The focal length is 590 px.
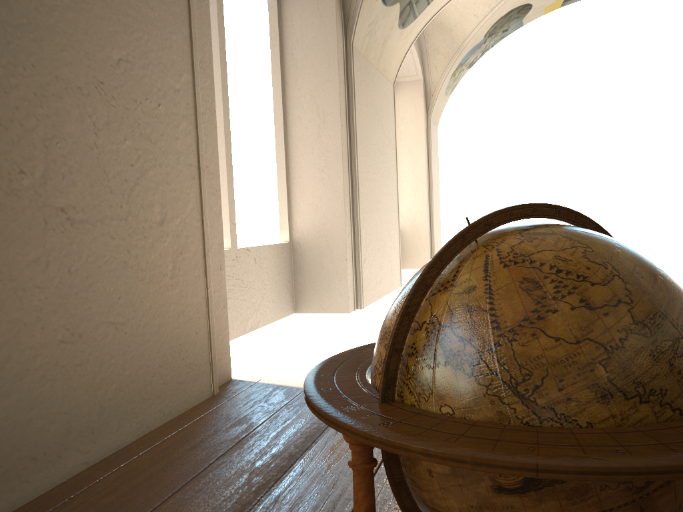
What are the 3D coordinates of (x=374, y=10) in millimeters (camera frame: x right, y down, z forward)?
(538, -4200, 9642)

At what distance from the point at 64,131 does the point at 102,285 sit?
0.95 m

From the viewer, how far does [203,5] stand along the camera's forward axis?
517 cm

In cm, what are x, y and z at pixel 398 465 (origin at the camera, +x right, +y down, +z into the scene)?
(14, 48, 143)

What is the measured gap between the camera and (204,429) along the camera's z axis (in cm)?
418

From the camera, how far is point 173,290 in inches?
176

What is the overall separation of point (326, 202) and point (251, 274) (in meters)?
1.87

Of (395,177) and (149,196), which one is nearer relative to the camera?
(149,196)

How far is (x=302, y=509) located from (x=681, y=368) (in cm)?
216

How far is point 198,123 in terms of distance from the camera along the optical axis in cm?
485

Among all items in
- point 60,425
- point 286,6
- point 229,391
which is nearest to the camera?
point 60,425

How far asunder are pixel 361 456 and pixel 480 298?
0.46m

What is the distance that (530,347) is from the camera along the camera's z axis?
1.24m

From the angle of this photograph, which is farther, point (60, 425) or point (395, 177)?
point (395, 177)

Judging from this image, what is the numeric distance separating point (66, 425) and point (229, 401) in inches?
61.6

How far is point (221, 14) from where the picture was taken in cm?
734

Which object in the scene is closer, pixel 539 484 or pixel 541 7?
pixel 539 484

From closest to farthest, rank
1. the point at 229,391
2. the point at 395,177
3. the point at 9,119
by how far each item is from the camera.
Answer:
the point at 9,119 < the point at 229,391 < the point at 395,177

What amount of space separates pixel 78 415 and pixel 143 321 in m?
0.81

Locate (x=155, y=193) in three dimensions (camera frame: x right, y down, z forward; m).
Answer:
(-1.35, -0.54, 4.30)

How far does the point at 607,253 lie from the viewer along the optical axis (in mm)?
1384

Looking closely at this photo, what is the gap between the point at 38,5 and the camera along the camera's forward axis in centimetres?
329

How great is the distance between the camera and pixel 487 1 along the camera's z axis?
47.9 ft
